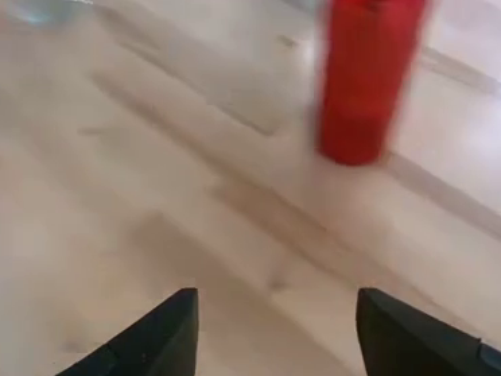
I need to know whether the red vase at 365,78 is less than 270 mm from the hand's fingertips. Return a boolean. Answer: true
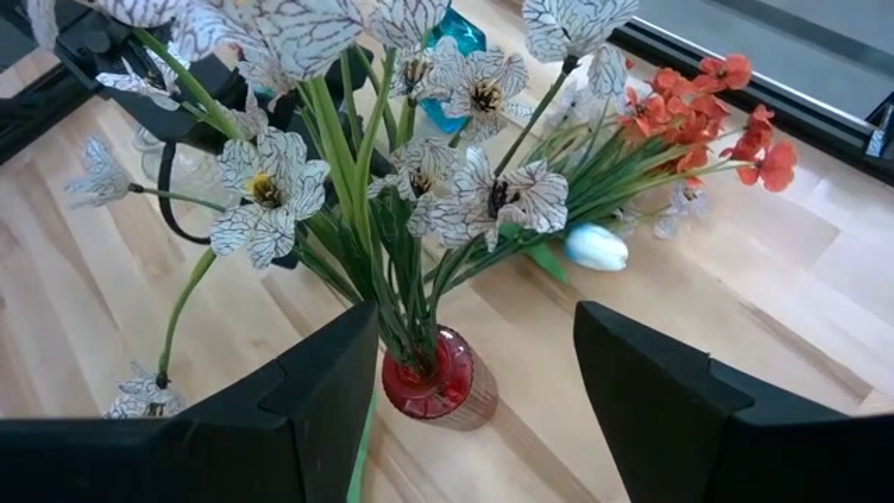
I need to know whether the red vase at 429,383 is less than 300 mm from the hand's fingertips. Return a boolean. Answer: true
